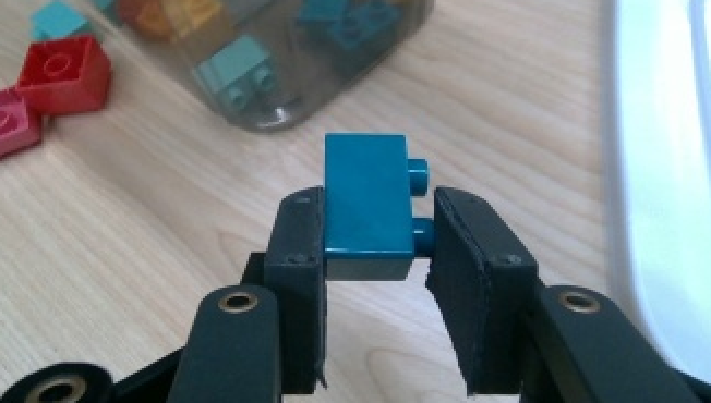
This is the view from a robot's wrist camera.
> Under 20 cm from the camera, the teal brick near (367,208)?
Yes.
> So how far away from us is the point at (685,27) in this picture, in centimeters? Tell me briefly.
22 cm or so.
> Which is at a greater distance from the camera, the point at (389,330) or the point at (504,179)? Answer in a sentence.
It's the point at (504,179).
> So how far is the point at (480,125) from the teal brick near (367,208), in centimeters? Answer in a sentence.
I get 12 cm.
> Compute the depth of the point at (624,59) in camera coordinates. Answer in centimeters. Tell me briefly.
21 cm, roughly.
